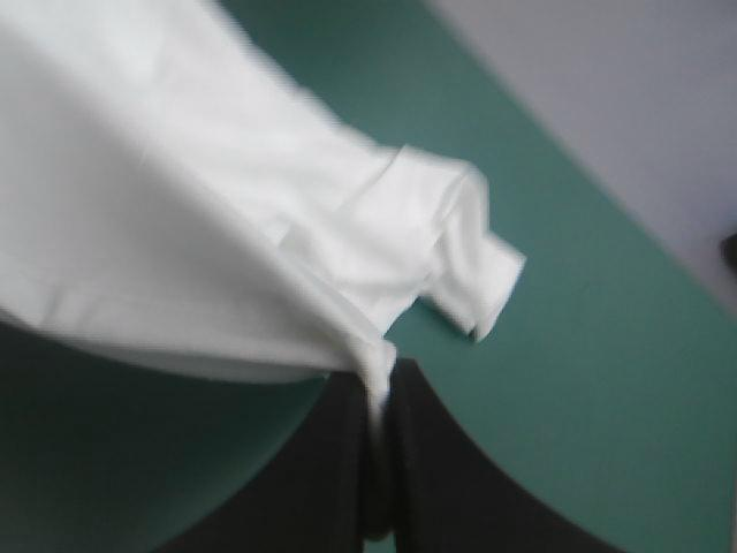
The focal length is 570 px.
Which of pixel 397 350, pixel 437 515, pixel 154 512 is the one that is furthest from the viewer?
pixel 397 350

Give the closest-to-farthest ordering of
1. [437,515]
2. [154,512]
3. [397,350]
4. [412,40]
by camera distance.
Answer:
1. [437,515]
2. [154,512]
3. [397,350]
4. [412,40]

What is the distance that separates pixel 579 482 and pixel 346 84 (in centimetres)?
41.2

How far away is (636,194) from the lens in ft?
2.266

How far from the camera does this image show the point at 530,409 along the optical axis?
0.489 meters

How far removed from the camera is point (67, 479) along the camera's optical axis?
31.6 centimetres

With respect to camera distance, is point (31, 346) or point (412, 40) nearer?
point (31, 346)

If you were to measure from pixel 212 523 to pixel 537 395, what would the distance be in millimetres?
475

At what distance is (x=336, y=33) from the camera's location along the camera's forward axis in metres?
0.578

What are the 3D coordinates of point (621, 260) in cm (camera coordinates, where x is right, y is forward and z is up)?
(28.8, 65.0, -1.3)

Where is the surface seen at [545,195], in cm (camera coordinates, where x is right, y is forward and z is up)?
(19.8, 63.5, 6.0)

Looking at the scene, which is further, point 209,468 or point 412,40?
point 412,40

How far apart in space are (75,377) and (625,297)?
535 millimetres

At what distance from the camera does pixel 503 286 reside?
51.9cm

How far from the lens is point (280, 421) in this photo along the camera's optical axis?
1.260ft

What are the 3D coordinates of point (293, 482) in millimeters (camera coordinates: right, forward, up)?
(-10, 74, -30)

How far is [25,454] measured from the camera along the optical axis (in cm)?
31.2

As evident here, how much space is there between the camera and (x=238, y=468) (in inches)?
14.10

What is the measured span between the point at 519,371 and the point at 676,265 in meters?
0.326

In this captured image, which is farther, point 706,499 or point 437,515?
point 706,499

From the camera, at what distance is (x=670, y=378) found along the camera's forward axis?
59.6 cm

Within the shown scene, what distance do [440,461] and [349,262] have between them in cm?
37.0

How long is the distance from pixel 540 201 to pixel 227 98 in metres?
0.351
